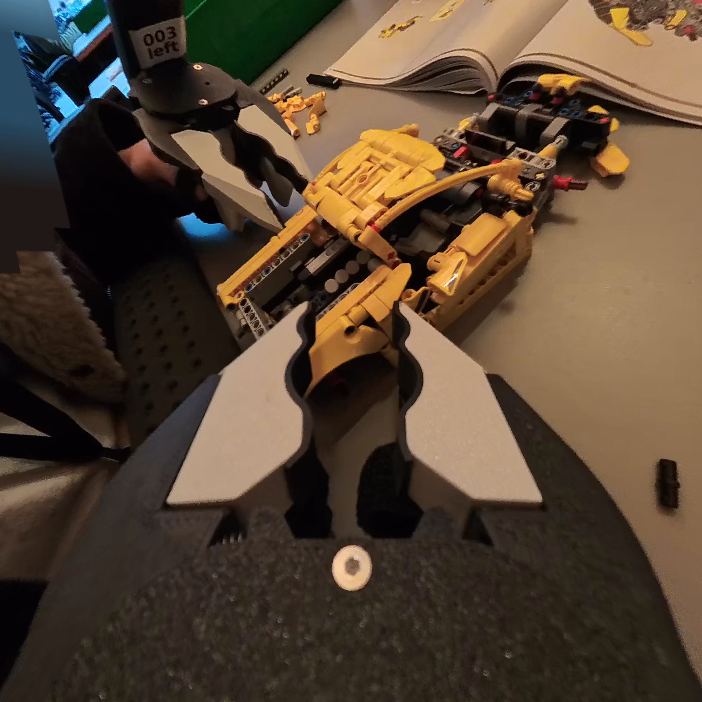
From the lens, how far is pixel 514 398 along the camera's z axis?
8.5cm

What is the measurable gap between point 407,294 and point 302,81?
43.9cm

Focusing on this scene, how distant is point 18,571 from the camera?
184 millimetres

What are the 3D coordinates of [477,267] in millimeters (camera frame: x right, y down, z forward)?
(62, -41, 158)

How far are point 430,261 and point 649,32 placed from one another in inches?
7.97

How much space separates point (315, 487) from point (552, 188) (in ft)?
0.665

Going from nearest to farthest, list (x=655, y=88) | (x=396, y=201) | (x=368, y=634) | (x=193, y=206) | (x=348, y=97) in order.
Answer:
(x=368, y=634) < (x=396, y=201) < (x=655, y=88) < (x=193, y=206) < (x=348, y=97)

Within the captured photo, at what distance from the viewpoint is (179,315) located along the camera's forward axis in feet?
0.923

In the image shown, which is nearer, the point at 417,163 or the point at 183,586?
the point at 183,586

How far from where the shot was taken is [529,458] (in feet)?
0.229

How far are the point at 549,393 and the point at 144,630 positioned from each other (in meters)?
0.159

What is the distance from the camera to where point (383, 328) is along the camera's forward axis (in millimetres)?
158

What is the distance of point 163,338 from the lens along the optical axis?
27.3cm

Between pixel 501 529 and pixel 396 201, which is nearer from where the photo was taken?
pixel 501 529

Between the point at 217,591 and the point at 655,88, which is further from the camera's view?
the point at 655,88

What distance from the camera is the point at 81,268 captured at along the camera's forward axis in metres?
0.335

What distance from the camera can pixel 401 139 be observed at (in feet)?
0.556

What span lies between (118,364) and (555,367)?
12.08 inches

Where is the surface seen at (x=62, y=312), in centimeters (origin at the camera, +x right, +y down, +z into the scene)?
(-18.9, -2.6, 22.0)

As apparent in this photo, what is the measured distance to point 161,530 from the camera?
0.197ft

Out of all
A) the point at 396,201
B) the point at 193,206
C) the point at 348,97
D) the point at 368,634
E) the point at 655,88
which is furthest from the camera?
the point at 348,97

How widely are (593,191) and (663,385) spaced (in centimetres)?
11.6

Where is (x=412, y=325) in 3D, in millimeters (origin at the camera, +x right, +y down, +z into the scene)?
(22, -9, 115)
